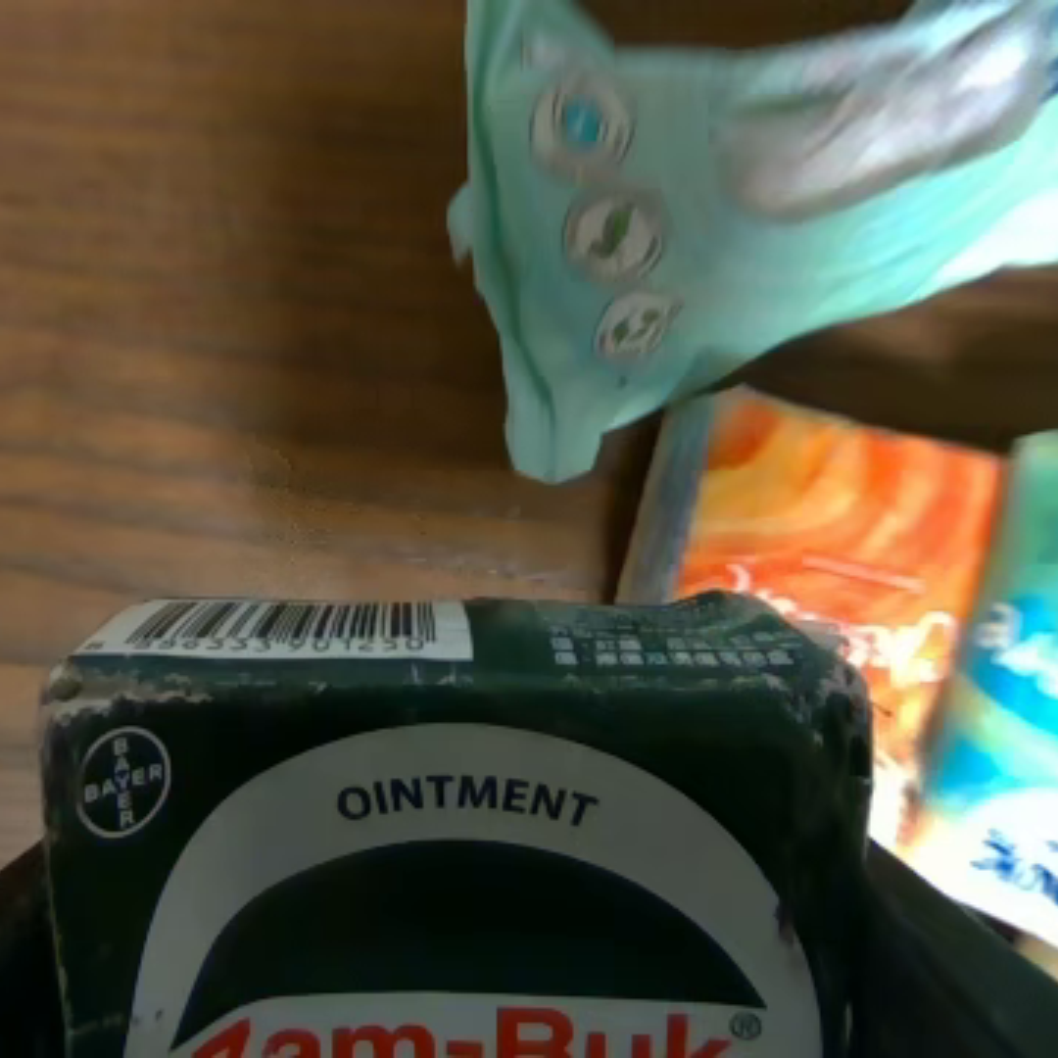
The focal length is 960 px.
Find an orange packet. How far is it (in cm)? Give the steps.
Pixel: (815, 512)
Opposite edges: (627, 565), (950, 653)
Size in pixels = sqrt((950 - 627)^2 + (653 - 565)^2) = 335 px
Physical size: about 5.1 cm
Distance from the camera = focal length * physical size / size in pixels = 960 * 5.1 / 335 = 14.6 cm
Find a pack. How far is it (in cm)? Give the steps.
Pixel: (456, 827)
Opposite edges: (48, 827), (862, 827)
Size in pixels = 862 - 48 = 814 px
Physical size: about 5.6 cm
Distance from the camera = focal length * physical size / size in pixels = 960 * 5.6 / 814 = 6.6 cm
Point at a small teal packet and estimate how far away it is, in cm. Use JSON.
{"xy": [724, 201], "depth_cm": 13.0}
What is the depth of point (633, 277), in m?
0.136
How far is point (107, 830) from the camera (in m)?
0.064
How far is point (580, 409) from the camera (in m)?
0.148
